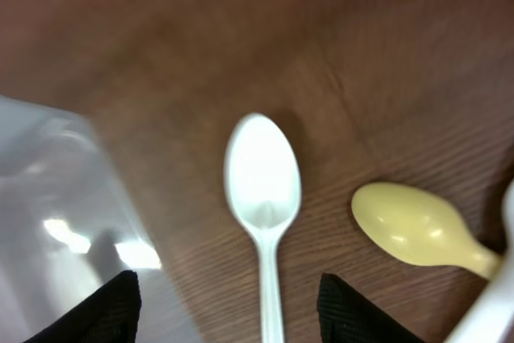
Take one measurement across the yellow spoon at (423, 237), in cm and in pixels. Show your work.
Real span ≈ 3.3 cm
Edges: (415, 264), (437, 197)
Span in the image = √((437 - 415)² + (264 - 197)²) = 71 px
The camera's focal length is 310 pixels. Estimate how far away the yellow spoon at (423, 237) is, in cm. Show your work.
Distance = focal length × real span / span in the image = 310 × 3.3 / 71 = 14.4 cm
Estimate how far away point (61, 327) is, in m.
0.061
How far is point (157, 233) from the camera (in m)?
0.187
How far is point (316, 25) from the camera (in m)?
0.158
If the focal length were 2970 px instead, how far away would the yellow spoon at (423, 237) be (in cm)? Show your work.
Distance = focal length × real span / span in the image = 2970 × 3.3 / 71 = 138.0 cm
